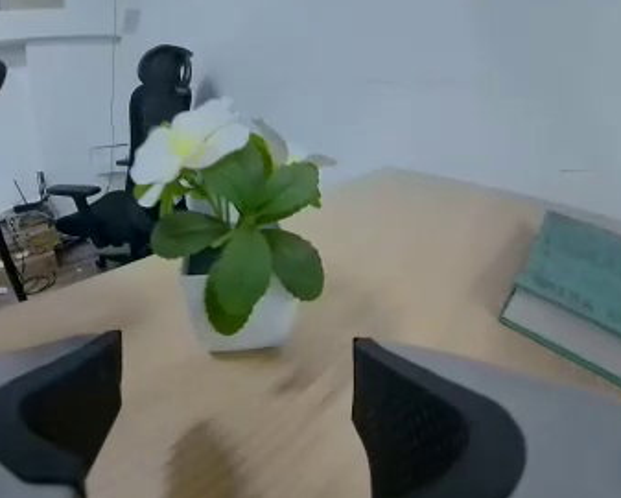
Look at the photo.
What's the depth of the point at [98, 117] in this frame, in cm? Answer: Maybe 136.0 centimetres.
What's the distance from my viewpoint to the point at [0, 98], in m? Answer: The camera is 0.851 metres from the point at [0, 98].
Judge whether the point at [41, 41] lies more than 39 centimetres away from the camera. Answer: yep
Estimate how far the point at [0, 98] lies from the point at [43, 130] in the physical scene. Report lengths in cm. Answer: Somewhere around 35.2 centimetres.
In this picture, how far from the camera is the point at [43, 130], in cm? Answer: 112.0 centimetres from the camera.
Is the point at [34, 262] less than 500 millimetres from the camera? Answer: nope
